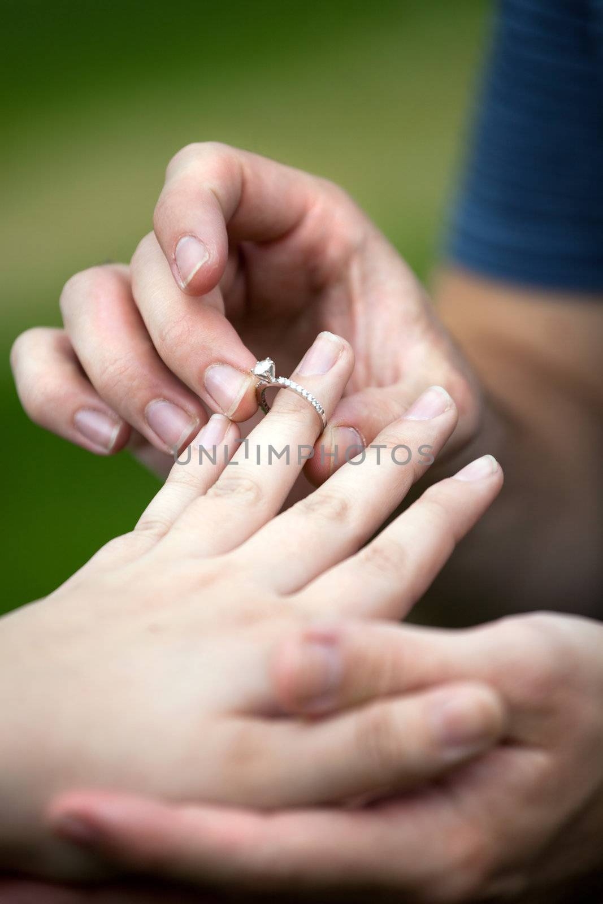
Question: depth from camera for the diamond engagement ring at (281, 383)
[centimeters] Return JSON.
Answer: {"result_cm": 30.0}

